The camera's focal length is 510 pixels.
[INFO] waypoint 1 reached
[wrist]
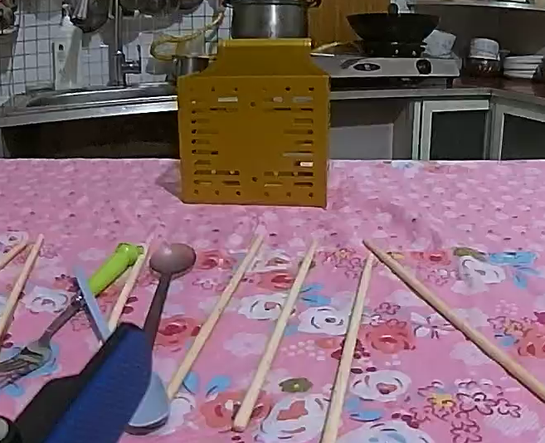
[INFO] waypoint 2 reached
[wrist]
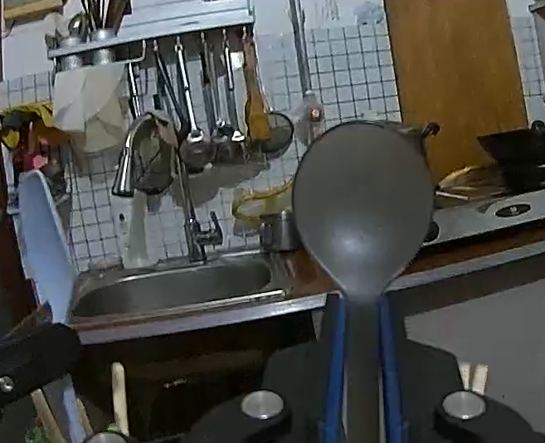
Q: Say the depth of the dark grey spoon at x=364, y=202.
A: 0.4 ft
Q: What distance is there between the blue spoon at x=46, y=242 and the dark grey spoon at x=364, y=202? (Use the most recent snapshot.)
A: 0.4 ft
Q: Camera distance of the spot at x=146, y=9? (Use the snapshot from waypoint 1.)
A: 5.1 ft
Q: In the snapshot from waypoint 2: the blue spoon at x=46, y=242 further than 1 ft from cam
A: no
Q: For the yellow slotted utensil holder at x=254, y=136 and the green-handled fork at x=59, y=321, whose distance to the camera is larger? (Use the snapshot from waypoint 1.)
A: the yellow slotted utensil holder
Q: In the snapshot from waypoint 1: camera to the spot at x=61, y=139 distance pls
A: 4.1 ft
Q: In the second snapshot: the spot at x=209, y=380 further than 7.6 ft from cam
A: no
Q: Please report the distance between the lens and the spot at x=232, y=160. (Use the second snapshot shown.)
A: 4.6 ft
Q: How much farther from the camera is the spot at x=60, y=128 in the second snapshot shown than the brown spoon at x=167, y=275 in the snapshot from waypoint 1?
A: 2.9 ft
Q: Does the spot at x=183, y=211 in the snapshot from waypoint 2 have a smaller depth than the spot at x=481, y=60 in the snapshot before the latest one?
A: yes
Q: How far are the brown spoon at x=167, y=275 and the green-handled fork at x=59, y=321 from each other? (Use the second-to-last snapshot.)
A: 0.3 ft
